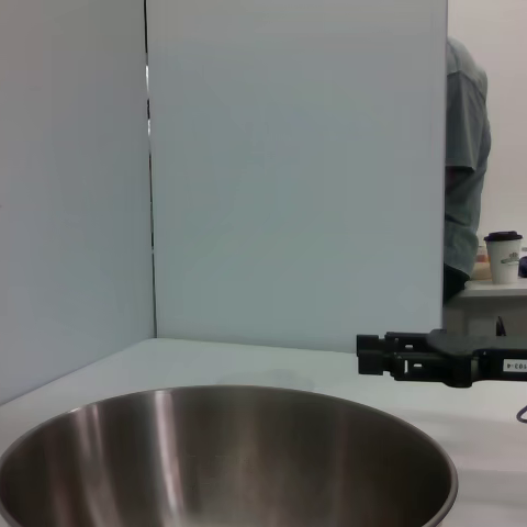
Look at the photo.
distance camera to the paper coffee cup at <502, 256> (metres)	1.557
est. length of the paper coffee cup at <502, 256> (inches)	4.7
